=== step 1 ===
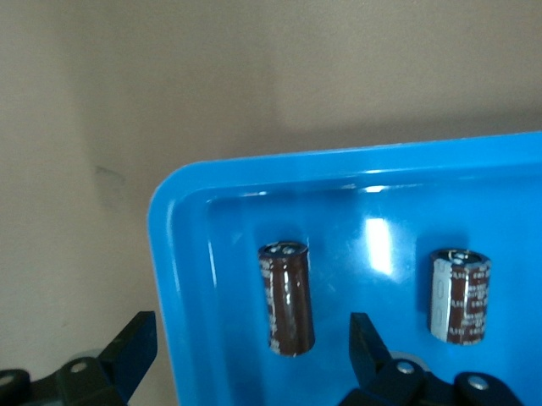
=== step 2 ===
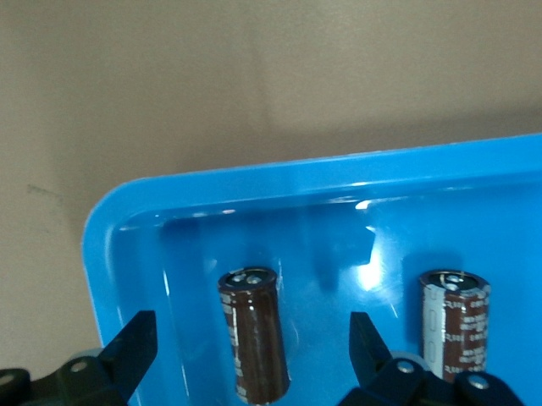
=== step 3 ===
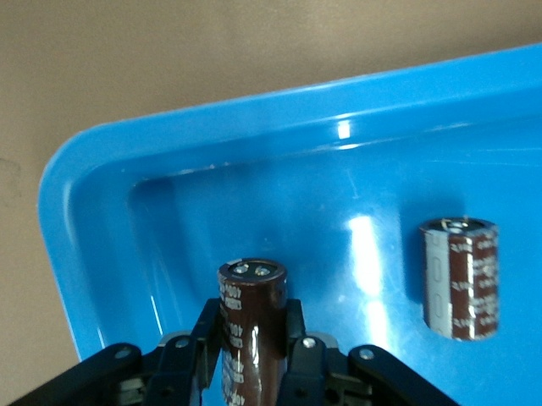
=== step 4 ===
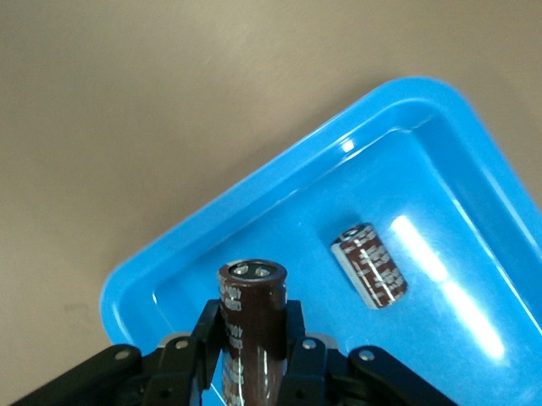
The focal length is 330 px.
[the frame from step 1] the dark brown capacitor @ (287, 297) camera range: 18.1cm
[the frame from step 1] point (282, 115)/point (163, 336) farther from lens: point (163, 336)
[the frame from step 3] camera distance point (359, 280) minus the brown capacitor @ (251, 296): 2.9cm
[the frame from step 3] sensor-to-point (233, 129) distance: 12.2cm
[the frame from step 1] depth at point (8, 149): 21.3cm
